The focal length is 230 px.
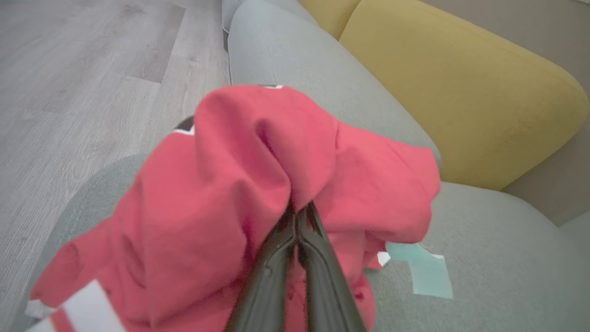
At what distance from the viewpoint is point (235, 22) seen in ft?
3.697

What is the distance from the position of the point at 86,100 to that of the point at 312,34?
0.876 m

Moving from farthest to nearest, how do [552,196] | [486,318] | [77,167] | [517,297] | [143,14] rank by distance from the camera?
[143,14]
[552,196]
[77,167]
[517,297]
[486,318]

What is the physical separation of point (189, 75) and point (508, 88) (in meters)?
1.179

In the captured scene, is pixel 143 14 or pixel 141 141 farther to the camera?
pixel 143 14

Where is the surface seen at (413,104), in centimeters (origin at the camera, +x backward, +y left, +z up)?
(-83.0, -43.0, 22.0)

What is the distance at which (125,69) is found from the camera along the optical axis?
0.914 m

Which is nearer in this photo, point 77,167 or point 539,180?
point 77,167

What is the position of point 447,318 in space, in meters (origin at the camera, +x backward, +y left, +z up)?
(-0.231, -0.156, -0.156)

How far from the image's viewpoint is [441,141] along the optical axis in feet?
2.327

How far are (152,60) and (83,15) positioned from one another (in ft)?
1.495

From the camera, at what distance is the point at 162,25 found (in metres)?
1.349

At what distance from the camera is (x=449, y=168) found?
0.671 metres

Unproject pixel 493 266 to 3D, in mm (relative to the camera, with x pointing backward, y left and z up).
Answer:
(-333, -295, -150)

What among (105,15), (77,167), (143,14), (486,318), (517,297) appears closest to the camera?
(486,318)

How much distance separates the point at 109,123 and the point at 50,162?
198 millimetres

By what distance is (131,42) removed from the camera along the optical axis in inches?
42.42

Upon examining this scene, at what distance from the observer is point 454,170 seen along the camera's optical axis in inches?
26.01

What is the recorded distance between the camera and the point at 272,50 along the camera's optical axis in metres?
0.697

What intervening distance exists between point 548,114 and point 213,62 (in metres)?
1.368

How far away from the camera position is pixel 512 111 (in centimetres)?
57.0

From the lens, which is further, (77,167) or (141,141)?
(141,141)

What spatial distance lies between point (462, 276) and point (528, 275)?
17.9cm
